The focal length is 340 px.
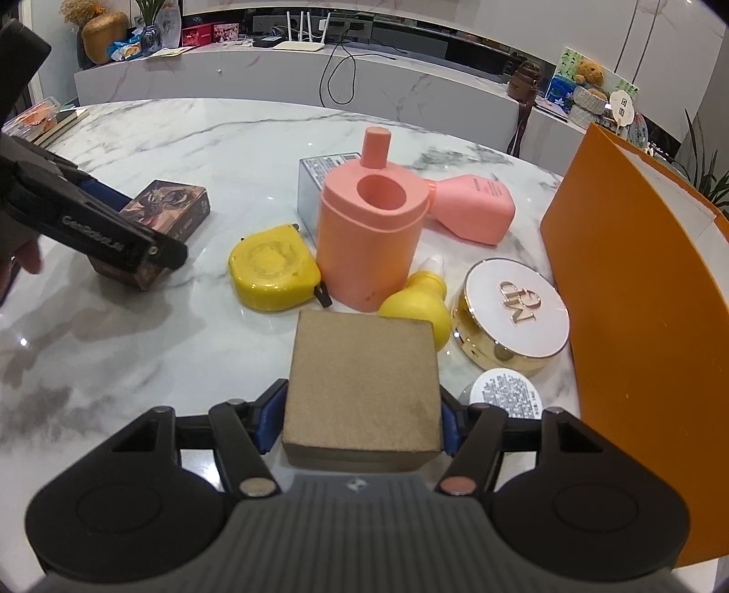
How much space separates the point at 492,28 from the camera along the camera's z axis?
3.117 ft

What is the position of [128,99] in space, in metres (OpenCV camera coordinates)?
(-1.304, -1.160, 1.318)

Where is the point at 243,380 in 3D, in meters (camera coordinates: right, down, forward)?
(-0.054, 0.035, 0.151)

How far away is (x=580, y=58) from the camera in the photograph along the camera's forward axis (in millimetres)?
867

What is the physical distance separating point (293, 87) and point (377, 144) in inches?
52.16

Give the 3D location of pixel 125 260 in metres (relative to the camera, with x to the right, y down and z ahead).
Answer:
(-0.109, -0.021, 0.131)

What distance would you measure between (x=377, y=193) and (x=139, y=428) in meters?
0.137

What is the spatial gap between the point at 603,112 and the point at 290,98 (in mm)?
1274

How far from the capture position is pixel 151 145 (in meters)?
0.285

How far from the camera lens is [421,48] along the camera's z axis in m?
1.147

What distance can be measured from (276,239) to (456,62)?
4.879 ft

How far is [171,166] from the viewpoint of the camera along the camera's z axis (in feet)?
0.844

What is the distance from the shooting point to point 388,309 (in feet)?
0.509

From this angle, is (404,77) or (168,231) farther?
(404,77)

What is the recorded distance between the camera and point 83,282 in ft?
0.550

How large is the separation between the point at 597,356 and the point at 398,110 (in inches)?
48.88

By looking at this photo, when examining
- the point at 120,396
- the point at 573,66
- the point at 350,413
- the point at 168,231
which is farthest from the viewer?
the point at 573,66

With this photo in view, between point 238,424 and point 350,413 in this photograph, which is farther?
point 350,413

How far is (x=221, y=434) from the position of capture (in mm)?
73

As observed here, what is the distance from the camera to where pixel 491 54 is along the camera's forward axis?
1.073 meters

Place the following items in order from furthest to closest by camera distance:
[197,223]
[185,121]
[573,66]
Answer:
1. [573,66]
2. [185,121]
3. [197,223]

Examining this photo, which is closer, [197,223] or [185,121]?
[197,223]
